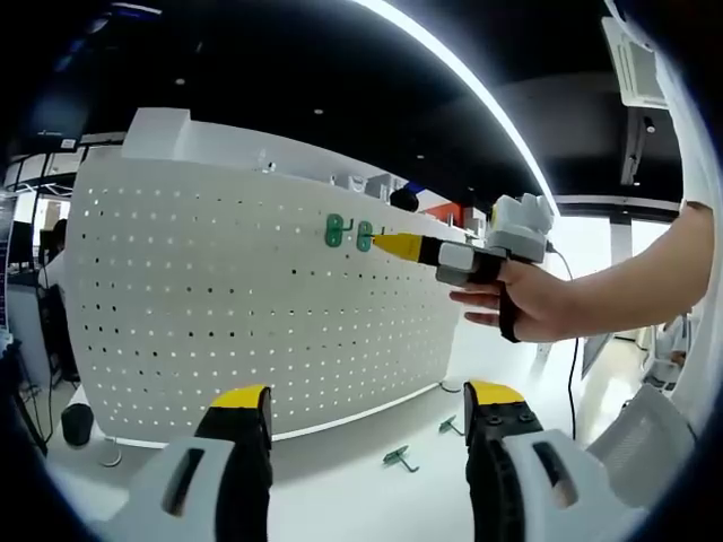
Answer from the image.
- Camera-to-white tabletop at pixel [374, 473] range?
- 24 cm.
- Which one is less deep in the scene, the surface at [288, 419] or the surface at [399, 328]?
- The surface at [288, 419].
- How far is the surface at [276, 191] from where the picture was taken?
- 26 cm.
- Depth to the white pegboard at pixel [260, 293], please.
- 26 cm.
